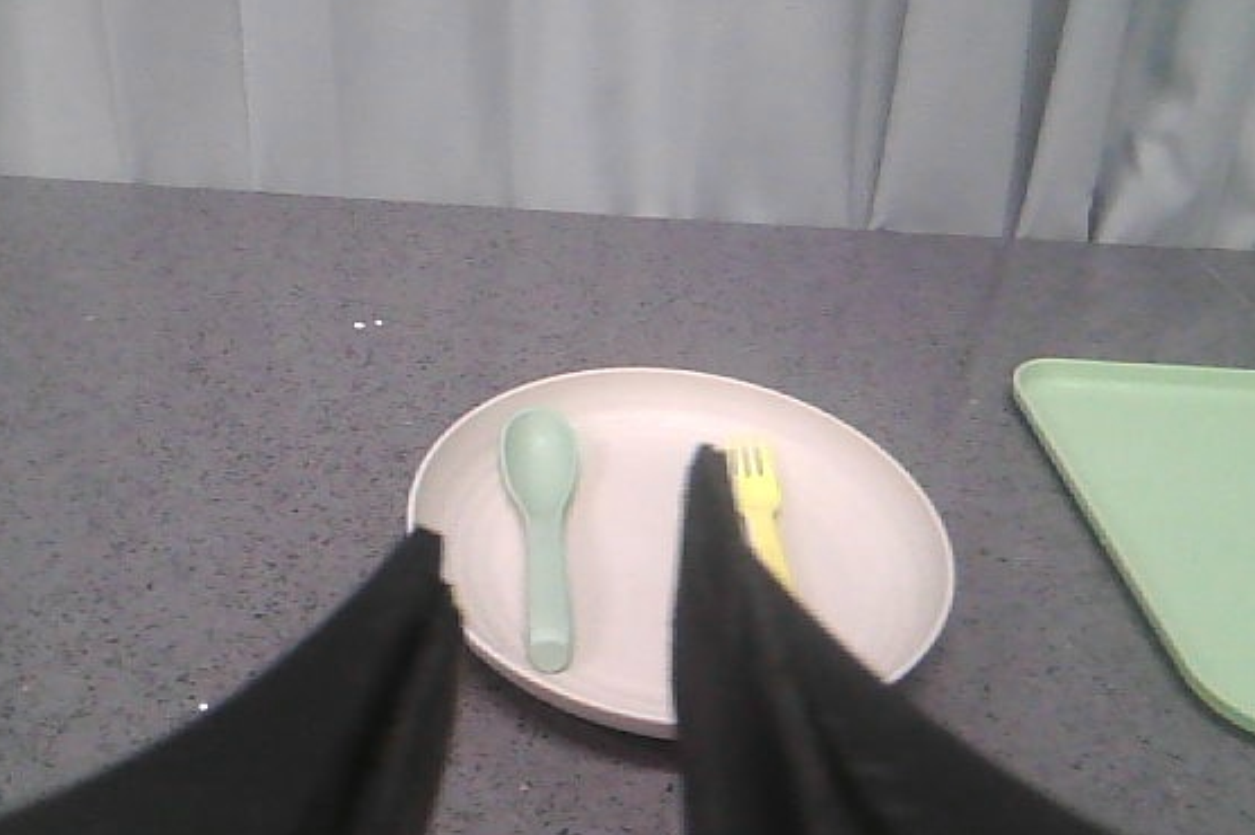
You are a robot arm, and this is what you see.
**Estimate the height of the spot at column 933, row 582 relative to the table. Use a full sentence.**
Relative to the table, the height of the spot at column 933, row 582 is 1.1 in.

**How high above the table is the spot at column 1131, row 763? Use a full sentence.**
The spot at column 1131, row 763 is 0.0 in above the table.

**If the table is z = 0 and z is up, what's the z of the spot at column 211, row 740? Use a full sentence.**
Measured up from the table, the spot at column 211, row 740 is at 10.2 in.

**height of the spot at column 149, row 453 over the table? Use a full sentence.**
Measured up from the table, the spot at column 149, row 453 is at 0.0 in.

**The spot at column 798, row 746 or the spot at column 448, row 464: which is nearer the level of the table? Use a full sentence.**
The one that's lower is the spot at column 448, row 464.

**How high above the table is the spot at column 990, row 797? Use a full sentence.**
Relative to the table, the height of the spot at column 990, row 797 is 10.3 in.

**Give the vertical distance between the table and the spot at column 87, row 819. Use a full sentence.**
Relative to the table, the height of the spot at column 87, row 819 is 10.4 in.

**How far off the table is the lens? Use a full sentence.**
The camera is 12.7 in above the table.

